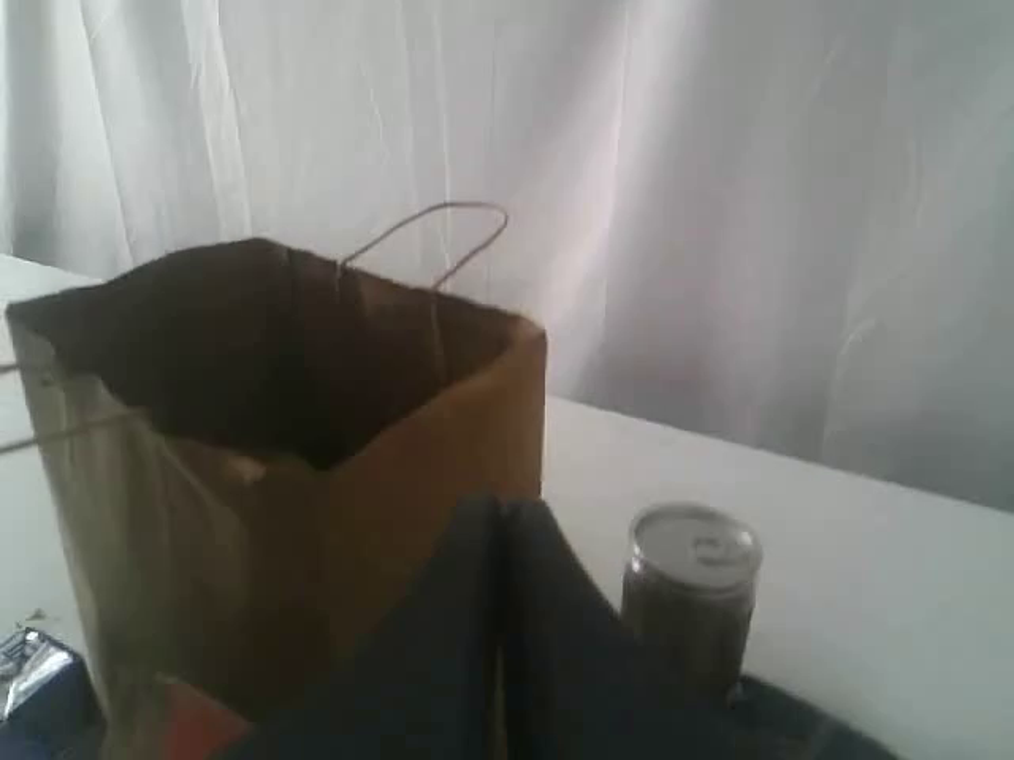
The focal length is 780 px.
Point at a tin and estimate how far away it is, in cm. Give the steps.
Location: (689, 596)
Edge pixels: (623, 588), (753, 607)
Size in pixels = √((753 − 623)² + (607 − 588)²) = 131 px
True size ≈ 7.3 cm
Distance = focal length × true size / size in pixels = 780 × 7.3 / 131 = 43.5 cm
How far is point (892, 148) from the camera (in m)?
0.670
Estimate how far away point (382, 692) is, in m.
0.067
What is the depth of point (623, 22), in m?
0.727
